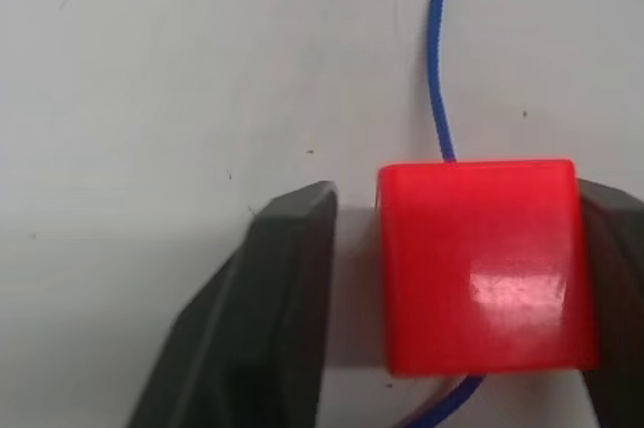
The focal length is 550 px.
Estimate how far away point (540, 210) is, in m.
0.082
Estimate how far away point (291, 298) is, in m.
0.064
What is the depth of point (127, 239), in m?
0.104
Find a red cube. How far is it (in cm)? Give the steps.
Location: (486, 278)
Edge pixels: (483, 163), (492, 371)
Size in the image = sqrt((492 - 483)^2 + (371 - 163)^2) = 208 px
Real size: about 3.0 cm
Distance from the camera = focal length * real size / size in the image = 550 * 3.0 / 208 = 7.9 cm
